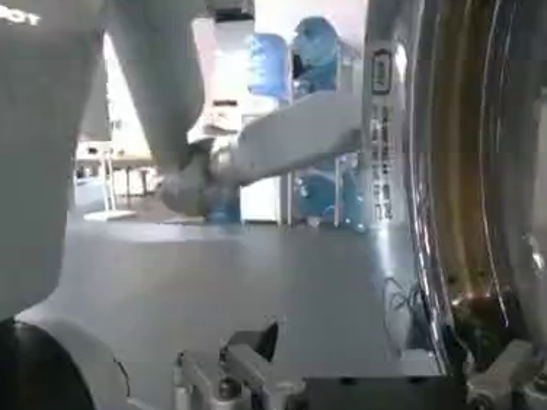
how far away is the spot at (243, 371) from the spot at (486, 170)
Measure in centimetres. 13.4
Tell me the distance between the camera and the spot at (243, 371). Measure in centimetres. 15.1
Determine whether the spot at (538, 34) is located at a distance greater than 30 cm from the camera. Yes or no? No.
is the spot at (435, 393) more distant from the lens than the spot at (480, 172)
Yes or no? No.
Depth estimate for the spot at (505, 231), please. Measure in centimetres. 20.0
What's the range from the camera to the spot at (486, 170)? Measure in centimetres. 20.3
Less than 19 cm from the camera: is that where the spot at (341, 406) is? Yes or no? Yes.
